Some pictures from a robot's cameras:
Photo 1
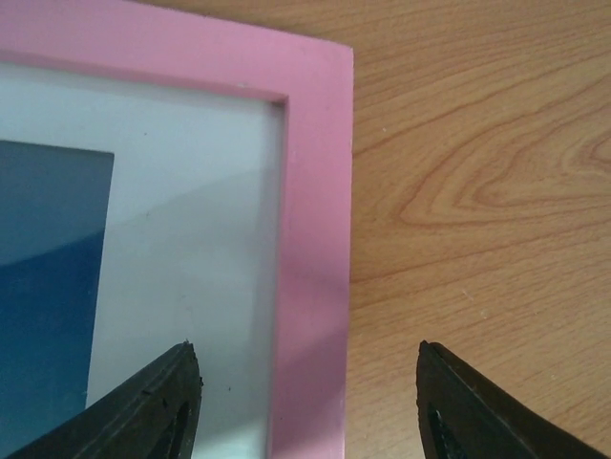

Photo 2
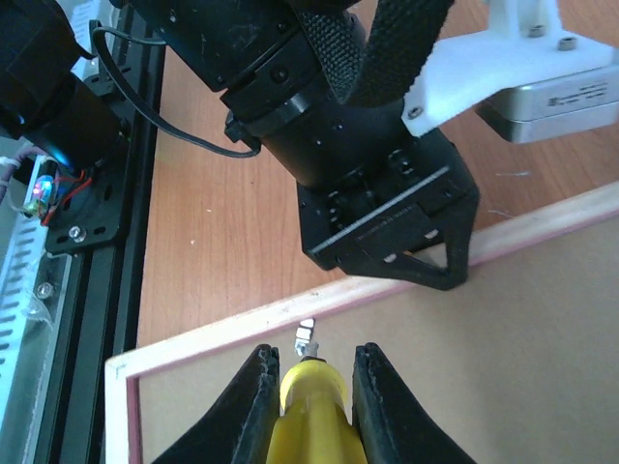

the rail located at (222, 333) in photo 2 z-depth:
24.2 cm
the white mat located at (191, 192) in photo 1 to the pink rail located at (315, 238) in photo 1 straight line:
4.0 cm
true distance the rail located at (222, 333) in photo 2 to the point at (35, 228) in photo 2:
21.4 cm
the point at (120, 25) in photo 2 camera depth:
42.9 cm
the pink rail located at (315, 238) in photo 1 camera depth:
10.9 cm
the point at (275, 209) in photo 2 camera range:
27.8 cm
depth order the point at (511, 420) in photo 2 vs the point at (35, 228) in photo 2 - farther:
the point at (35, 228) in photo 2
